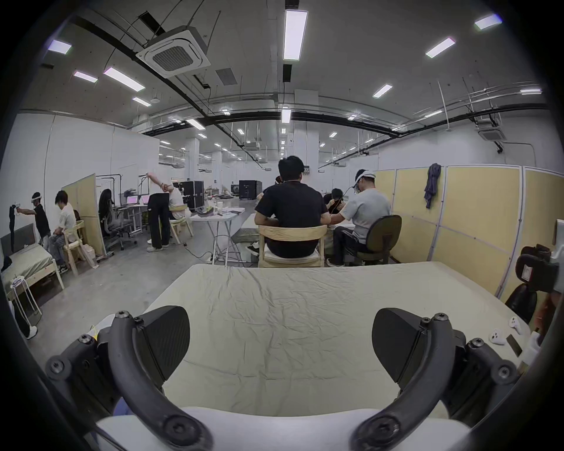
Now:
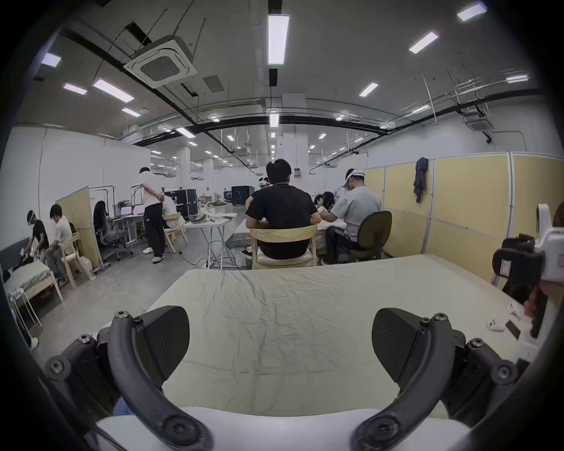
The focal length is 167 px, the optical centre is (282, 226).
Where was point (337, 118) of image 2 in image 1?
[350, 118]
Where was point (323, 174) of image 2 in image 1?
[331, 173]
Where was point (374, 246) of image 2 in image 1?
[381, 250]
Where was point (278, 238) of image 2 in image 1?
[287, 237]
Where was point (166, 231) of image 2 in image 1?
[171, 222]
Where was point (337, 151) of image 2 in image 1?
[347, 150]
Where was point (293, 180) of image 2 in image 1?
[304, 177]
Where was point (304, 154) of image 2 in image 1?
[314, 152]
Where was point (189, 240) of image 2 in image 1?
[194, 232]
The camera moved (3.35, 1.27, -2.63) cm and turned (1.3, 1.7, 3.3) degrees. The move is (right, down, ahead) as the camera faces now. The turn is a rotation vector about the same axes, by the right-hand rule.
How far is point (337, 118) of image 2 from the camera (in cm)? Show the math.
Match in image 1: (350, 118)
Lens distortion: too large to triangulate
Depth by eye ≈ 573.6 cm
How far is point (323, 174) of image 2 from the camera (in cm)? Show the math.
Match in image 1: (331, 173)
Lens distortion: small
With the camera's turn undone = (331, 173) rotated by (-1.3, -1.7, -3.3) degrees = (322, 175)
Shift in x = 322 − 323 = -1 px, too small to triangulate
Depth by eye ≈ 737.3 cm
